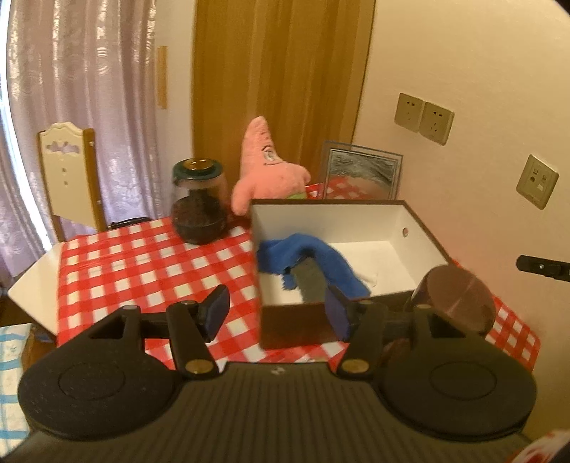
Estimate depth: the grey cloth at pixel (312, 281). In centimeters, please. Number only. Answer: 47.1
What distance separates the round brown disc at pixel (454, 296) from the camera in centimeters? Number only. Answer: 23.7
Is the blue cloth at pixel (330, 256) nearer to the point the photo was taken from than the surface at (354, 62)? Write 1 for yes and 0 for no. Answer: 1
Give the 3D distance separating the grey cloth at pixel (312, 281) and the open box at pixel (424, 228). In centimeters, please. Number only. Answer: 25.7
